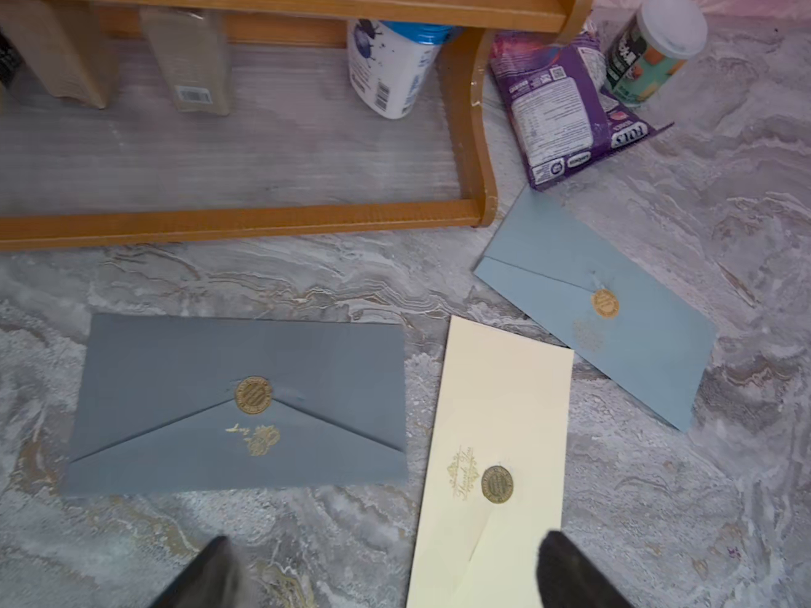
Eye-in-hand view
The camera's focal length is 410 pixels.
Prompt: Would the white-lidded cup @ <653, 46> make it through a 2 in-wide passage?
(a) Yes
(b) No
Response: b

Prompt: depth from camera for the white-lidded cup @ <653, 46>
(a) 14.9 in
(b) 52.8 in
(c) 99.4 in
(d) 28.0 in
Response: a

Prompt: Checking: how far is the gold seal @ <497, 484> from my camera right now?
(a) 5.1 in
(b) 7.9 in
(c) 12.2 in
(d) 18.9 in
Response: c

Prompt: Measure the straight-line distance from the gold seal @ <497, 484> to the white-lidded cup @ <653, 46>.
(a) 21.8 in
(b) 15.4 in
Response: b

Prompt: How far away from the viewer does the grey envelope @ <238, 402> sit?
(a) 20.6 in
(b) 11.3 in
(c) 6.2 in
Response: b

